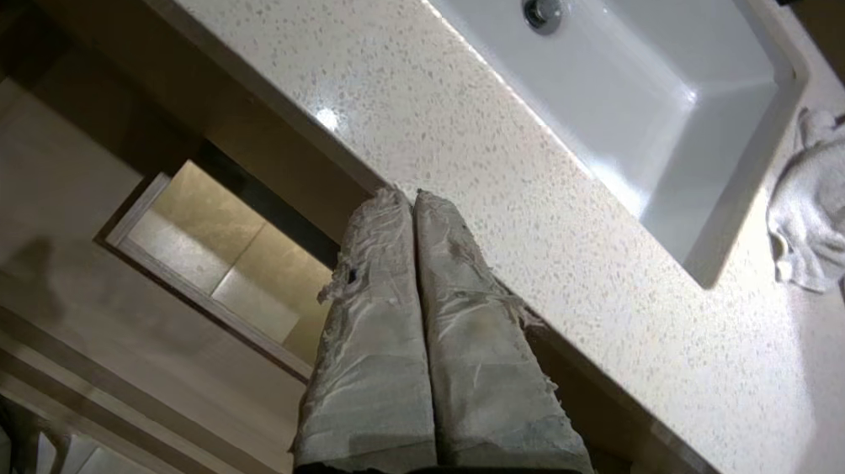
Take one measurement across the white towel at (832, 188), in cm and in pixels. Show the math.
Actual size ≈ 17.3 cm
Endpoints: (832, 115), (832, 287)
Size in the image = 287 − 115 = 172 px
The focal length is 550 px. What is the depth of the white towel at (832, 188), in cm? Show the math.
Distance = focal length × actual size / size in the image = 550 × 17.3 / 172 = 55.3 cm
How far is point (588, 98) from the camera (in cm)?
62.3
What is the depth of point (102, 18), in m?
0.47
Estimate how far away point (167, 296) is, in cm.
79.9
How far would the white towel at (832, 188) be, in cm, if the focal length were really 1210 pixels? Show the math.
Distance = focal length × actual size / size in the image = 1210 × 17.3 / 172 = 121.7 cm
